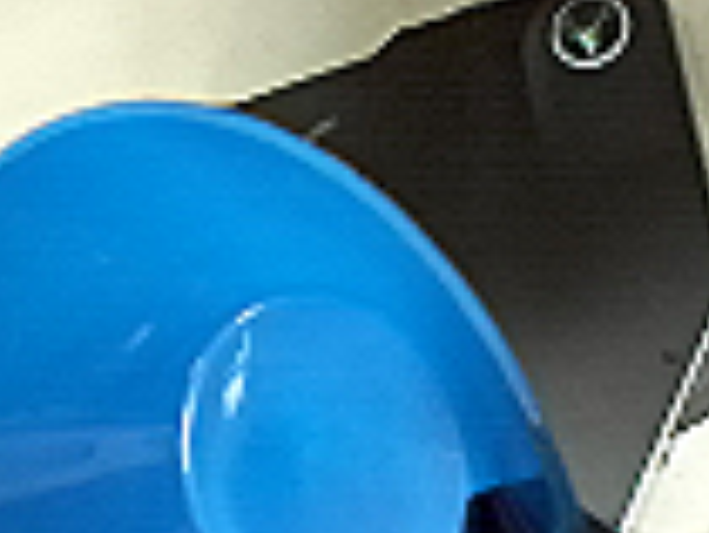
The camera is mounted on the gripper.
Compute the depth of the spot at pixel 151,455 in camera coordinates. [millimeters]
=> 200 mm
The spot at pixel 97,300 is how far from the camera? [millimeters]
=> 185 mm
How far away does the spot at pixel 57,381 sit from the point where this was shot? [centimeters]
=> 19.0 cm
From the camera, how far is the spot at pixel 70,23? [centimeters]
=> 107.8 cm
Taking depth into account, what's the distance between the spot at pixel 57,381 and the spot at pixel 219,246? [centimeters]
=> 6.4 cm
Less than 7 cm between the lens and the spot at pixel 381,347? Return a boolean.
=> False
